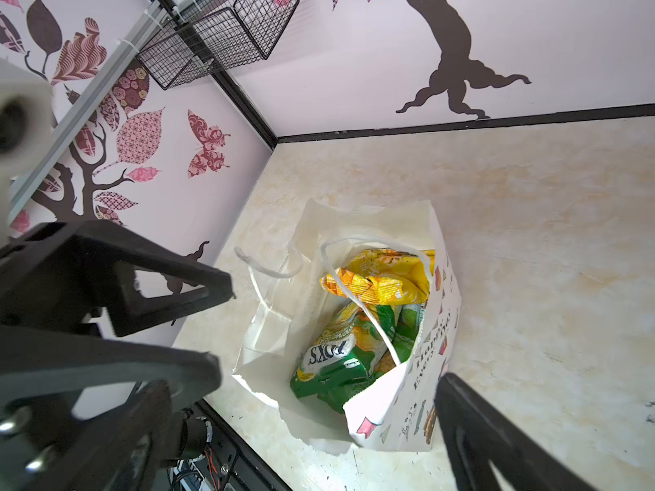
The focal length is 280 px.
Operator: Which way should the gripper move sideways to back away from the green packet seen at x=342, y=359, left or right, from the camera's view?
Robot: left
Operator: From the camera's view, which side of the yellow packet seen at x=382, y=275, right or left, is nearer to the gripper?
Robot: left
